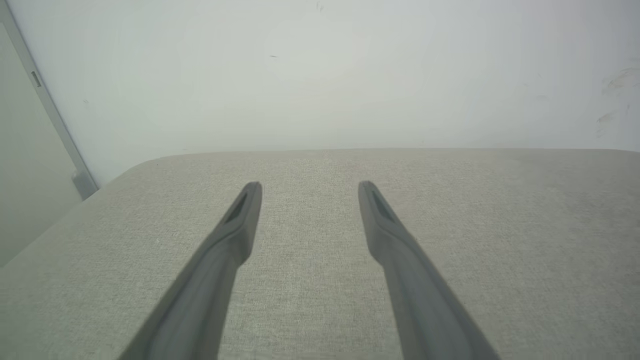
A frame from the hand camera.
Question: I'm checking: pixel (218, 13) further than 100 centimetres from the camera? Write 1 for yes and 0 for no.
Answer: 0

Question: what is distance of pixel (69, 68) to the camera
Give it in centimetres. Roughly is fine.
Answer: That's 59 centimetres.

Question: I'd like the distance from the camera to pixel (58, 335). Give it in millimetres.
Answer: Somewhere near 189 millimetres.

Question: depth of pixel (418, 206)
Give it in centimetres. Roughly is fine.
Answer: It's about 31 centimetres away.

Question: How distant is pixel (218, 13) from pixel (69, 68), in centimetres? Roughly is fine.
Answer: Straight line: 43 centimetres.

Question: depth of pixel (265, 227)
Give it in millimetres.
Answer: That's 288 millimetres.

